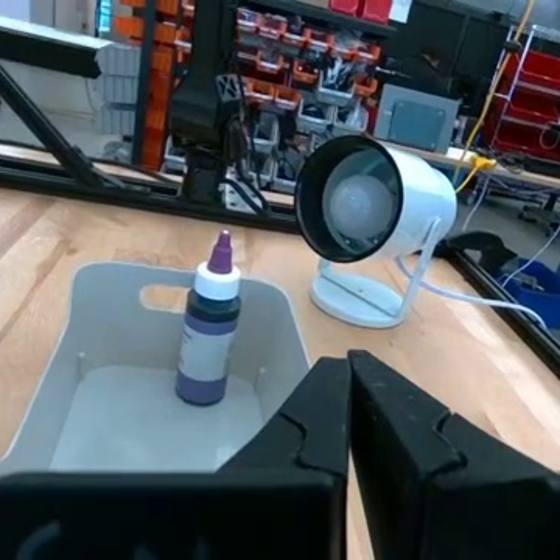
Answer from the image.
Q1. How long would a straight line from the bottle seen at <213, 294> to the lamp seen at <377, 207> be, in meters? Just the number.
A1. 0.204

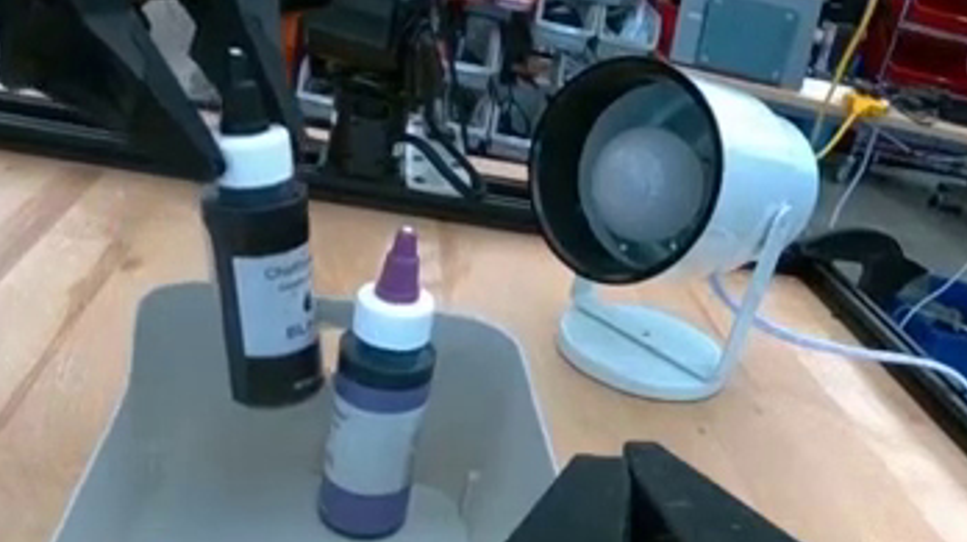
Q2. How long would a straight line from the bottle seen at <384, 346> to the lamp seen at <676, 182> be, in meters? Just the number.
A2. 0.204

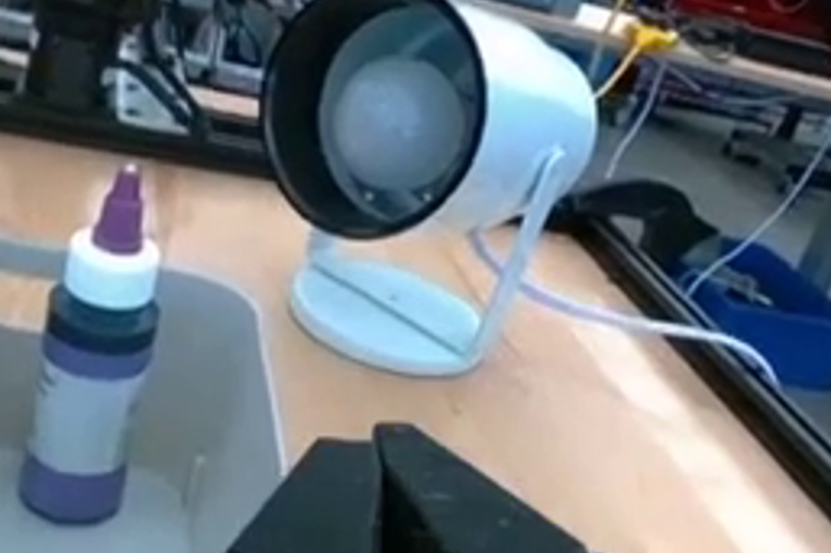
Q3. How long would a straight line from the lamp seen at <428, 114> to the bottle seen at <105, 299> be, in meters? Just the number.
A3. 0.201

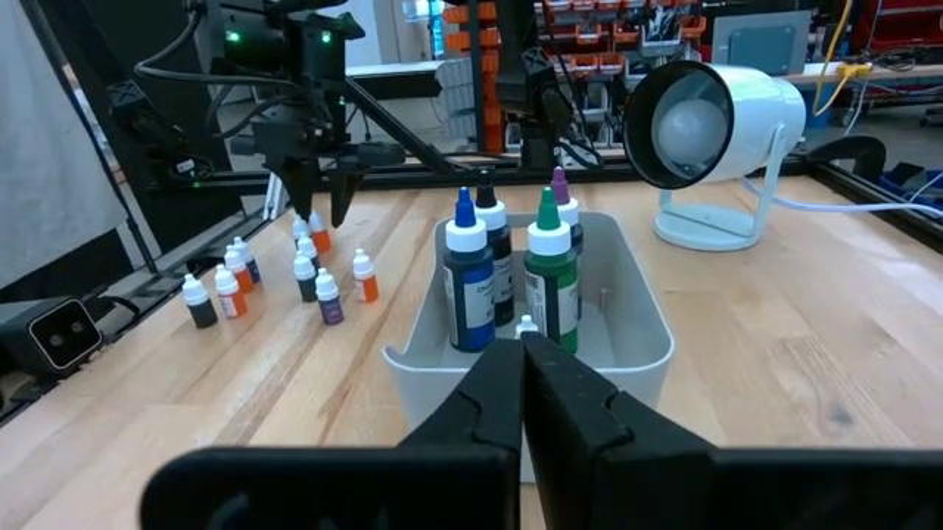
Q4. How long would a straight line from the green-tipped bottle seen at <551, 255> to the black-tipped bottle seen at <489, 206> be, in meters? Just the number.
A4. 0.066

